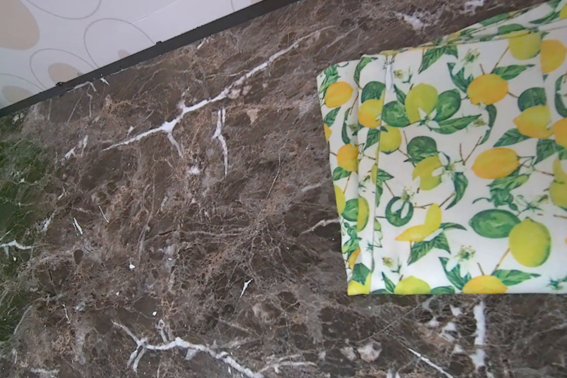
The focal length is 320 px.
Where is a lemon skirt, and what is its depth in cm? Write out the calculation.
Position in the image: (513, 164)
Edge pixels: (513, 12), (518, 292)
Span in pixels = sqrt((518 - 513)^2 + (292 - 12)^2) = 280 px
Physical span: about 18.2 cm
Distance = focal length * physical span / span in pixels = 320 * 18.2 / 280 = 20.8 cm
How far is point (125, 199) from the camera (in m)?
0.362
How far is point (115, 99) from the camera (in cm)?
40.4
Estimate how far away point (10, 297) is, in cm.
41.2
